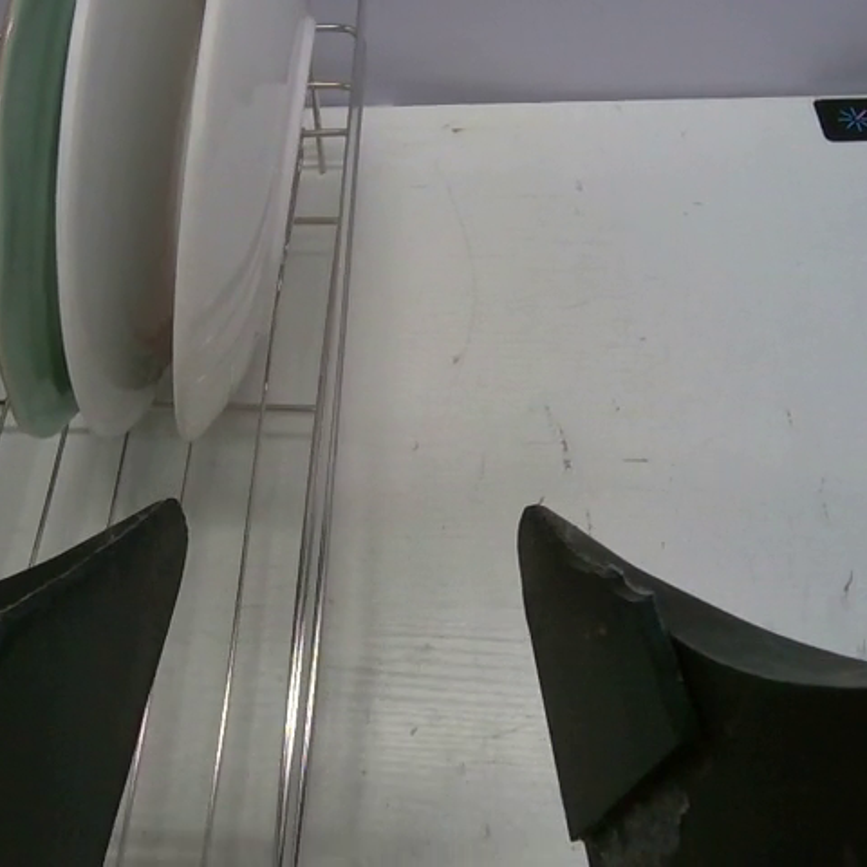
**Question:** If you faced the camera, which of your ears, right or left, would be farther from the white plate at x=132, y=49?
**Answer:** left

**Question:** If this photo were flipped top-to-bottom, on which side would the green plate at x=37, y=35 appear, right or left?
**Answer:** left

